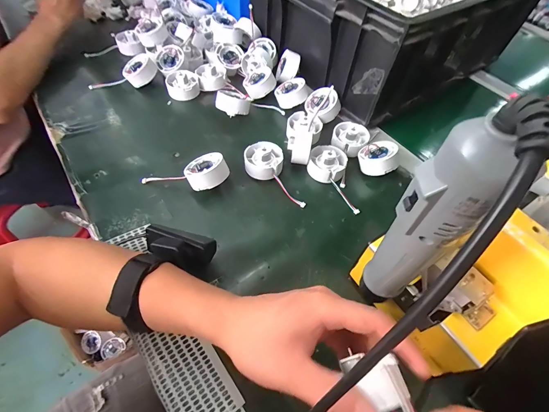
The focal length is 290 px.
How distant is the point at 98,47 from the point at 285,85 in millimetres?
385

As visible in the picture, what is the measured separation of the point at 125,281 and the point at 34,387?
1005 millimetres

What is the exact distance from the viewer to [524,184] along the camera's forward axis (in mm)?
82

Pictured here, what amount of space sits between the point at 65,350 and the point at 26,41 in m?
0.909

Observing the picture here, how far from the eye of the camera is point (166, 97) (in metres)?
0.502

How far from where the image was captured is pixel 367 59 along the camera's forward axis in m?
0.419

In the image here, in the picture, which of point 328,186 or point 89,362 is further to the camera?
point 89,362

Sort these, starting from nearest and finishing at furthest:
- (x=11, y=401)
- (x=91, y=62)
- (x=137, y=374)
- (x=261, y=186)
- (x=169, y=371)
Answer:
(x=169, y=371)
(x=261, y=186)
(x=137, y=374)
(x=91, y=62)
(x=11, y=401)

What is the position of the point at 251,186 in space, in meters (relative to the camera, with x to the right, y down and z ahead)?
(-0.033, -0.027, 0.408)

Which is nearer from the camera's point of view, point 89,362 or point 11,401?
point 89,362

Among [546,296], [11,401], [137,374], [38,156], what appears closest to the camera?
[546,296]

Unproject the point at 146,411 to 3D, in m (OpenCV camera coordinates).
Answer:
(-0.185, 0.297, 0.421)

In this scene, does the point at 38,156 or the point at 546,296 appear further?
the point at 38,156

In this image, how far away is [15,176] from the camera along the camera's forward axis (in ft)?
2.263

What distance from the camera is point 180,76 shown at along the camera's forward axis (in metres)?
0.502

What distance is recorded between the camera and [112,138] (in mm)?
452

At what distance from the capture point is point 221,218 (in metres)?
0.371

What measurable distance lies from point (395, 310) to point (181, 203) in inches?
10.79

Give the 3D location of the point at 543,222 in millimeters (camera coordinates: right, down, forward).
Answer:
(229, 14, 248)

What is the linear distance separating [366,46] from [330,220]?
253 millimetres

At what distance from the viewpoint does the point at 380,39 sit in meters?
0.391

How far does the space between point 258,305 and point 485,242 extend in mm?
166

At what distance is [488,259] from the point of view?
0.777 feet
